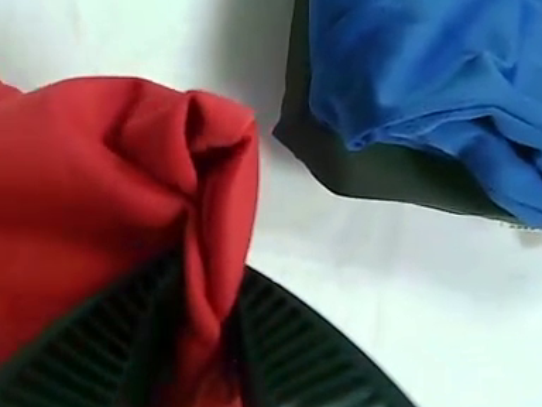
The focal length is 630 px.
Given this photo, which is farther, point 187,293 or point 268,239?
point 268,239

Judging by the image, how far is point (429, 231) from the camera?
0.235 m

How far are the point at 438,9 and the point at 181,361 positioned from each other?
0.116 m

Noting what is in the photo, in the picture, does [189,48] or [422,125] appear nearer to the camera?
[422,125]

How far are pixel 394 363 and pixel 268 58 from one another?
0.379ft

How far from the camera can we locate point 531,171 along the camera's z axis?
18.4 centimetres

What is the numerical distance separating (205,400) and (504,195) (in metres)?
0.105

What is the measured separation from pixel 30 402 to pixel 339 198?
0.152 m

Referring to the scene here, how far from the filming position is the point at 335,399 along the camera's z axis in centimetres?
9.3

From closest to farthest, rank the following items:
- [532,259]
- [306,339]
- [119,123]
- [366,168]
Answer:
[306,339]
[119,123]
[366,168]
[532,259]

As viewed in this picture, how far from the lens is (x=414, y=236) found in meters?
0.233

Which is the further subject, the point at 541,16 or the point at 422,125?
the point at 541,16

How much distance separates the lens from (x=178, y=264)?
0.130m

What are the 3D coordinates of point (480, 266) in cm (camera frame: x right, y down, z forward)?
(7.6, 2.3, 23.8)

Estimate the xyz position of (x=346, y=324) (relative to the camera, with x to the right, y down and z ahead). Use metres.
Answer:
(0.026, 0.041, 0.222)

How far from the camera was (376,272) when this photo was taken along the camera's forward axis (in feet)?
0.746

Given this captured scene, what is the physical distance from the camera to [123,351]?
0.339 ft

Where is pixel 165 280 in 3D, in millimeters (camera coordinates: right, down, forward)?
(-21, 15, 124)

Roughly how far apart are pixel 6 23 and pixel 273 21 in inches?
3.64

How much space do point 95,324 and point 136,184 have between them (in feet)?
0.119

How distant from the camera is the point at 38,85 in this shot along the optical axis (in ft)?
0.671

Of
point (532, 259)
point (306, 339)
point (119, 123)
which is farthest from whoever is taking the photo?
point (532, 259)

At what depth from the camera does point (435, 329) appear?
0.756 feet
